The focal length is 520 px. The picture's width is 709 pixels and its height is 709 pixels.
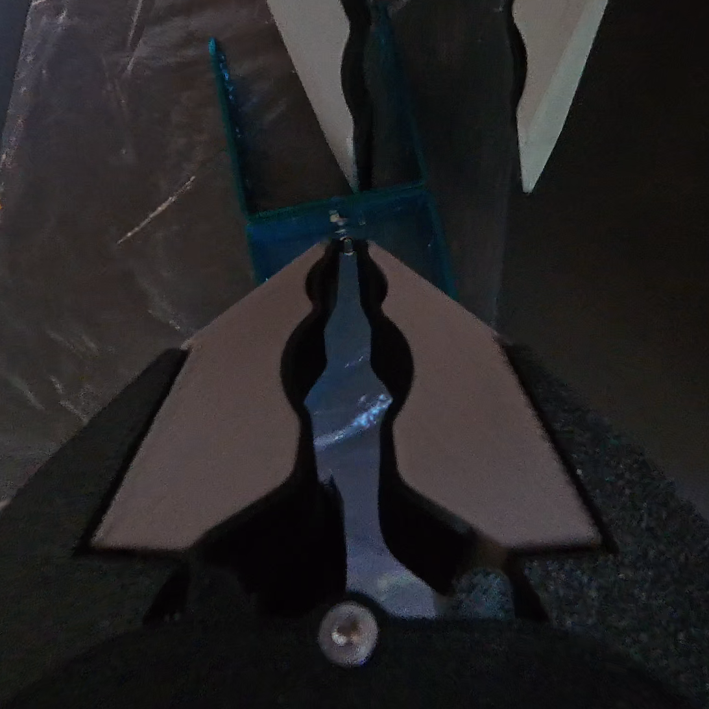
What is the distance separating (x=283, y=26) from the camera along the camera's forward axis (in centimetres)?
12.7

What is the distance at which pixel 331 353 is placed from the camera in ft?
0.571

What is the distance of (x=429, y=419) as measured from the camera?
8.2 centimetres

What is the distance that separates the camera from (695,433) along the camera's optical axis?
0.572 feet

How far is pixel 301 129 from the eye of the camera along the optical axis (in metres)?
0.173

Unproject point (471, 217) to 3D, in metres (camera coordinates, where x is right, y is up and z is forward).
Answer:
(0.040, 0.048, 0.174)

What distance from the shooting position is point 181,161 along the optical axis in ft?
0.569

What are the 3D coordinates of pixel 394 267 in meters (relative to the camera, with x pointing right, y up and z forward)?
(0.009, 0.021, 0.118)

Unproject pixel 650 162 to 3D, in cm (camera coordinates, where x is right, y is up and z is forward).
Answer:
(10.2, 6.8, 17.4)

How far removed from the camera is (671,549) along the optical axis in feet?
0.218

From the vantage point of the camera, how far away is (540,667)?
5.3cm

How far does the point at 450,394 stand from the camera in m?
0.087
